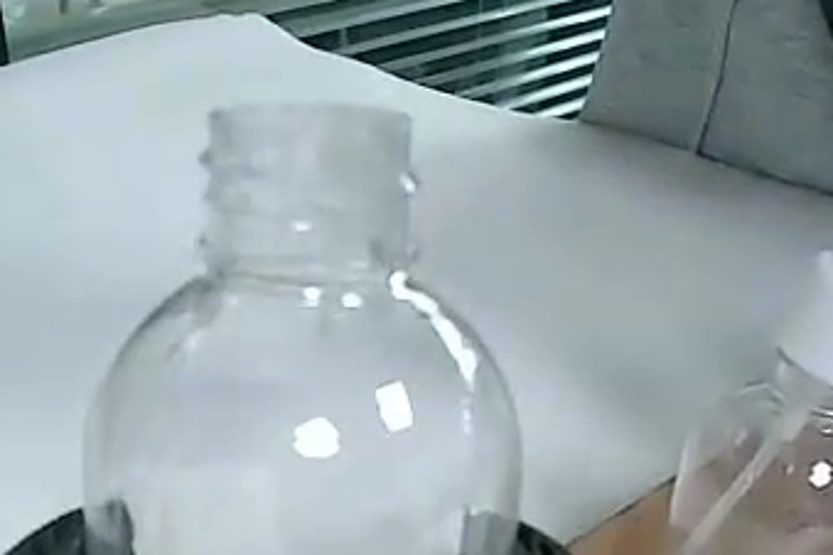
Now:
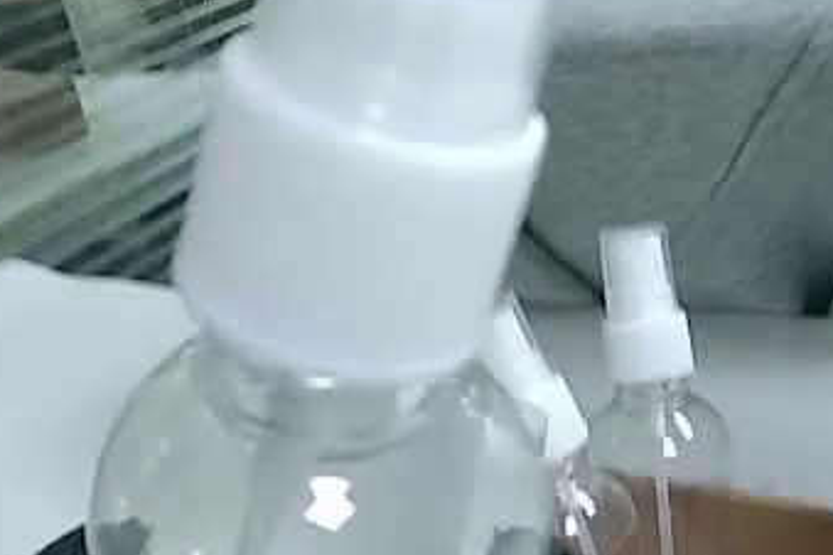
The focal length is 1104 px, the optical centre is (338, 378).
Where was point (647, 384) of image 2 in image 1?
out of view
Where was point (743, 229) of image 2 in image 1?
out of view
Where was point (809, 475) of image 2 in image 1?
out of view
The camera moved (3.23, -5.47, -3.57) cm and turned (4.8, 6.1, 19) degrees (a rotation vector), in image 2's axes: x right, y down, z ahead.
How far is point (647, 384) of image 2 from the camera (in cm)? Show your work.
Same point in image 1: out of view, so can't triangulate
Depth ≈ 30.1 cm
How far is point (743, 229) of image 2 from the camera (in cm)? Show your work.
Same point in image 1: out of view, so can't triangulate
Depth ≈ 43.3 cm
